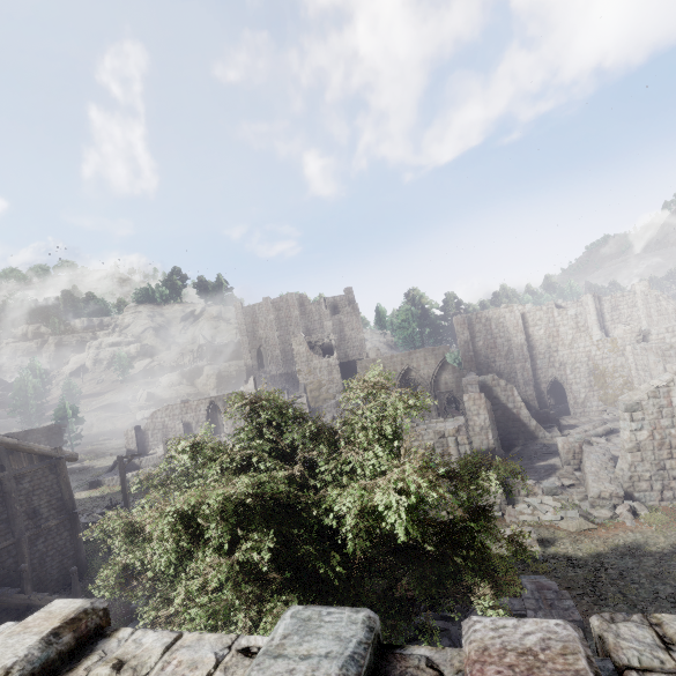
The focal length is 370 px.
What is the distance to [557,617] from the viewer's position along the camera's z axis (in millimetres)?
9728

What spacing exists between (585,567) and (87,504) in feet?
115

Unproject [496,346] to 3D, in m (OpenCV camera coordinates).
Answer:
(16.27, 0.98, 38.35)

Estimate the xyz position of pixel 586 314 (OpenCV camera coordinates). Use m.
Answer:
(29.03, -2.53, 43.89)

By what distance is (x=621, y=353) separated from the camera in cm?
3478

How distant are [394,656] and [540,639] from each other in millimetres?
824

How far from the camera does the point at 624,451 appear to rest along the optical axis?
1807 centimetres

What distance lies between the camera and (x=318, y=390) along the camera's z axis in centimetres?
5169

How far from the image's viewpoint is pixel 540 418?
104ft

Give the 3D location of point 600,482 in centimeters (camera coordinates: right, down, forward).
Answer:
(1286, 715, 1812)

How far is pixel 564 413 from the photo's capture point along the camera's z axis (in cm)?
3847

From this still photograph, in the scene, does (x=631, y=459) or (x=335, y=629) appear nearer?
(x=335, y=629)

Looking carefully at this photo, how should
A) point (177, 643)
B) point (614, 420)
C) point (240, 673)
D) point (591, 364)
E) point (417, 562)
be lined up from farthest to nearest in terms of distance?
point (591, 364) → point (614, 420) → point (417, 562) → point (177, 643) → point (240, 673)

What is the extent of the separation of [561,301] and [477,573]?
4515 centimetres

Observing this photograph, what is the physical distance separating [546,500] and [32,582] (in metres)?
24.7

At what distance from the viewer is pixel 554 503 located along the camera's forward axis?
18.3 m

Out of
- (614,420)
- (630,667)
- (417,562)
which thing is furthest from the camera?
(614,420)

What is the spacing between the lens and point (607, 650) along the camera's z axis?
1.95m

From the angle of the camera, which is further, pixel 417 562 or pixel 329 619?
pixel 417 562

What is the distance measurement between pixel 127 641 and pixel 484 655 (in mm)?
2561

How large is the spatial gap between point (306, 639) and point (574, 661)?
1.39m

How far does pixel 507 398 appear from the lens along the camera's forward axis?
28.8 meters

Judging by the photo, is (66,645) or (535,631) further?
(66,645)
